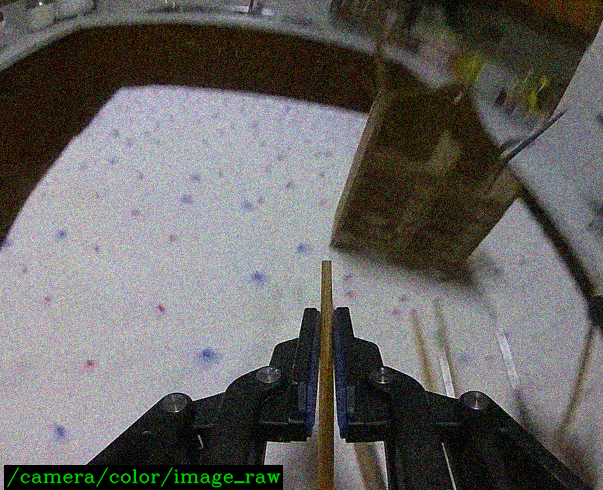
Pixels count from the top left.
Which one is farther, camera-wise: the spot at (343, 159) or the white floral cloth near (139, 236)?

Of the spot at (343, 159) and the white floral cloth near (139, 236), the one farther from the camera is the spot at (343, 159).

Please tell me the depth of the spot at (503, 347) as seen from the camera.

Seen from the camera, the spot at (503, 347) lies at a depth of 10.2 in.

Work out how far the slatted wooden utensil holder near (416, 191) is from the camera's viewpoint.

The camera sees the slatted wooden utensil holder near (416, 191) at a depth of 9.5 in.

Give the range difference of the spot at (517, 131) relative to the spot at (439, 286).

The additional distance from the camera to the spot at (517, 131), beyond the spot at (439, 286), is 18.2 in.

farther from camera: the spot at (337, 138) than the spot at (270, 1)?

no

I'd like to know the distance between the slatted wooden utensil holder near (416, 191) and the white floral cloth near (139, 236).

The distance from the slatted wooden utensil holder near (416, 191) to the white floral cloth near (139, 236) is 9.8 in.

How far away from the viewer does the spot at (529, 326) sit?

The range from the camera to the spot at (529, 326) is 11.2 in.

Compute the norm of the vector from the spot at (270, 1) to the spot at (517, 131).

The distance separating the spot at (270, 1) and the spot at (517, 131) is roughly 53.7 in.

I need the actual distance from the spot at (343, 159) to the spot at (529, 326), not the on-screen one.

The spot at (343, 159) and the spot at (529, 326) sit about 13.3 in from each other.

